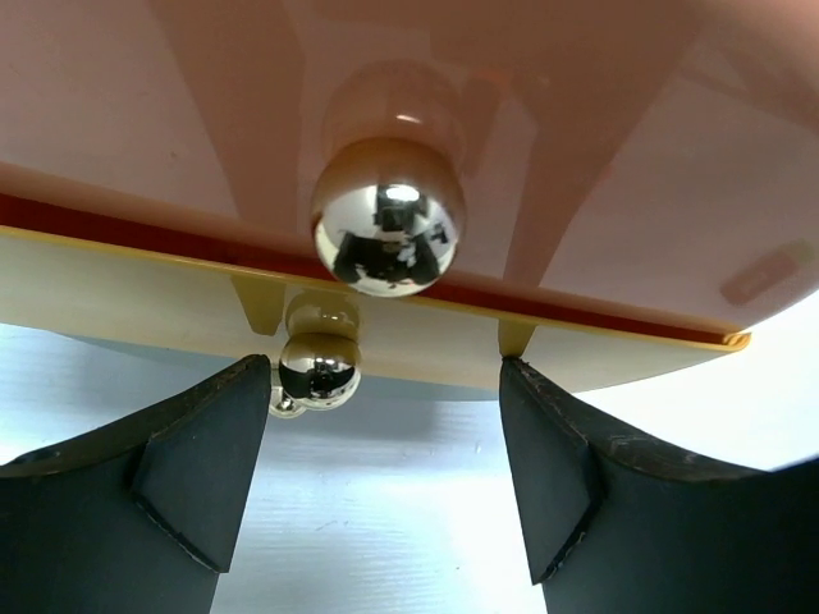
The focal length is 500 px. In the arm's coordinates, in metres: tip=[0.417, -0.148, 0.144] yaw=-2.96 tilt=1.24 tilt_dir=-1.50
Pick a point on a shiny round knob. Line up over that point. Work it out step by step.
Shiny round knob: pixel (388, 198)
Going straight down, the gripper lands at: (314, 421)
Offset right in the picture ~ -0.023 m, ignoring height (the point only appears right of the landing spot because of the viewpoint)
Offset up in the picture ~ 0.004 m
Picture right, in the arm's axes = (cos(yaw), sin(yaw)) = (cos(-2.96), sin(-2.96)) = (-0.984, -0.181)
Picture up, in the arm's axes = (-sin(yaw), cos(yaw)) = (0.181, -0.984)
Move = offset right * picture right + offset up * picture up = -0.023 * (-0.984, -0.181) + 0.004 * (0.181, -0.984) = (0.023, 0.000) m
New position = tip + move = (0.417, -0.148) + (0.023, 0.000) = (0.440, -0.148) m
Distance to move = sqrt(0.023**2 + 0.000**2) = 0.023 m
Lined up to begin with (within 0.02 m)? 0.023 >= 0.02, so no
